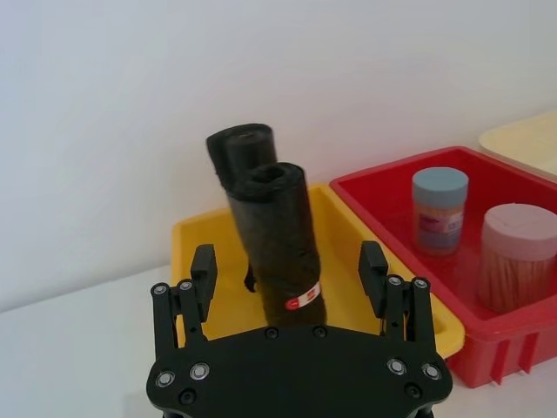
Out of the spot at pixel 23,326 and the spot at pixel 64,406, the one further from the camera is the spot at pixel 23,326.
The camera is separated from the spot at pixel 356,135 by 43 cm.
The distance between the lens and the spot at pixel 499,359 is 22 cm.
